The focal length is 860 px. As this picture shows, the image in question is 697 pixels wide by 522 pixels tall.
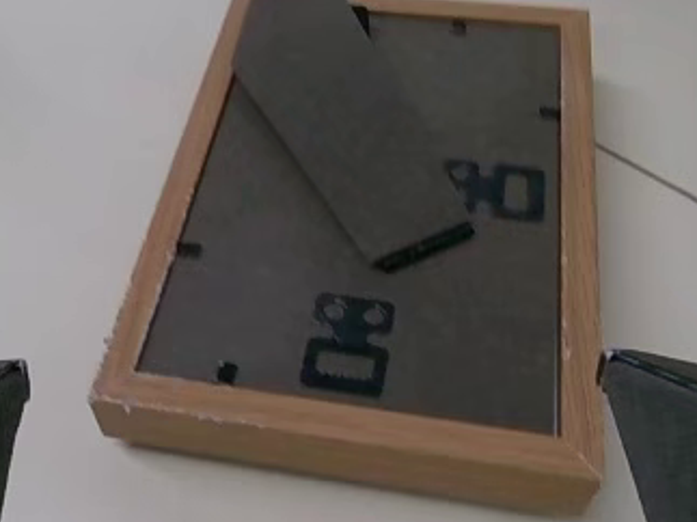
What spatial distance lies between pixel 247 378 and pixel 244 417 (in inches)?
0.42

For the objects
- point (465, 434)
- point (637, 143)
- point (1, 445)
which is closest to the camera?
point (1, 445)

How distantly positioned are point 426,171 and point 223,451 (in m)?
0.090

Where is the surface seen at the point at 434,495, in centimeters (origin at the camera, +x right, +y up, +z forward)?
(2.0, -5.4, 19.9)

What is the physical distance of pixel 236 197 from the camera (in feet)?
0.749

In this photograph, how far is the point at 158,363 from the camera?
0.197m

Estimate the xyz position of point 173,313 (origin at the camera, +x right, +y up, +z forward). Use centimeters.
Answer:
(-4.3, -1.3, 20.5)

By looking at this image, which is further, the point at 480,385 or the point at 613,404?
the point at 480,385

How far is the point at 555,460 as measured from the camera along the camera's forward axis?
7.14 inches

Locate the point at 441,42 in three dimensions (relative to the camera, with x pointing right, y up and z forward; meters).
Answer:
(0.027, 0.066, 0.265)

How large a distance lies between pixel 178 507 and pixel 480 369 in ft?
0.252

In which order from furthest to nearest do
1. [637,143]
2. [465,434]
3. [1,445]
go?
1. [637,143]
2. [465,434]
3. [1,445]

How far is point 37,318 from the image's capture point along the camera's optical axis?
0.752ft

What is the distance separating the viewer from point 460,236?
21.7 centimetres

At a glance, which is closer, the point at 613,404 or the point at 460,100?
the point at 613,404

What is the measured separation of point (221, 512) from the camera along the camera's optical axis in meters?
0.195

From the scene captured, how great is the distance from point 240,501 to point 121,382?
40mm

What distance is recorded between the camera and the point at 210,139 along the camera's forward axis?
9.45 inches

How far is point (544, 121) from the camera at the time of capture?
0.244 m

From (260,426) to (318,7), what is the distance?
0.140 meters

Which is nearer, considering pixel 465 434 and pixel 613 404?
pixel 613 404

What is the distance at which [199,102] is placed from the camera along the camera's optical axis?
0.248m

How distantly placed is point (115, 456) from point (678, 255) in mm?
161
